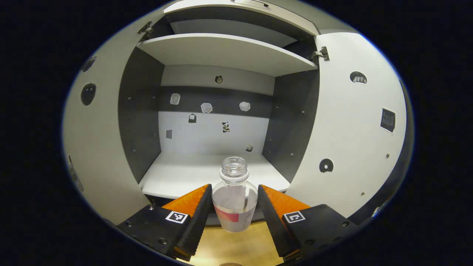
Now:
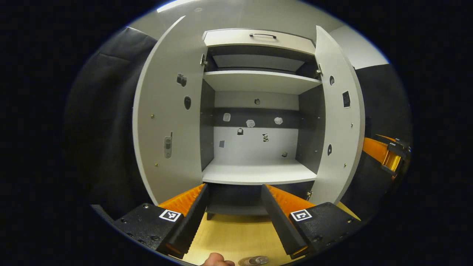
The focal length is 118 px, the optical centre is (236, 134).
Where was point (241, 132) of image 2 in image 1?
[193, 119]
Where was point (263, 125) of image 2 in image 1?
[224, 111]
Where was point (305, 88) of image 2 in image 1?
[290, 70]
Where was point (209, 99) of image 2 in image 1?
[153, 76]
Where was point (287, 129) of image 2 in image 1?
[255, 118]
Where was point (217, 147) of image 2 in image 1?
[163, 138]
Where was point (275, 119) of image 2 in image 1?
[241, 104]
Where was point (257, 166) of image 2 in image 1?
[212, 168]
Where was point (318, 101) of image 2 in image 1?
[306, 89]
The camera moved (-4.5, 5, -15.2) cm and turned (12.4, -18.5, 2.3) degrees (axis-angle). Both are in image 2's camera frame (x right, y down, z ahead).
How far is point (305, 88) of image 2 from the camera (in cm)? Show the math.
Same point in image 1: (290, 70)
Lens distortion: too large to triangulate
Depth by eye ~ 45.2 cm
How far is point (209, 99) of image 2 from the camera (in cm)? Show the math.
Same point in image 1: (153, 76)
Lens distortion: too large to triangulate
Depth by eye ~ 52.4 cm
